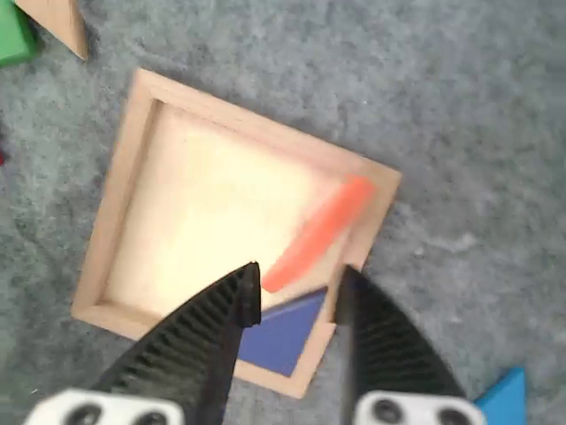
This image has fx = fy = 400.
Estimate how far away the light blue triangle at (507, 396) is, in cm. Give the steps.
Physical size ≈ 2.1 cm
Edge pixels: (481, 396), (525, 396)
Size in the image = 525 − 481 = 44 px
Distance = focal length × physical size ÷ size in the image = 400 × 2.1 ÷ 44 = 19.1 cm
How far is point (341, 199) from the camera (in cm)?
17.8
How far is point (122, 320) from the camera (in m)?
0.20
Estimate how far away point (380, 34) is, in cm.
16.7
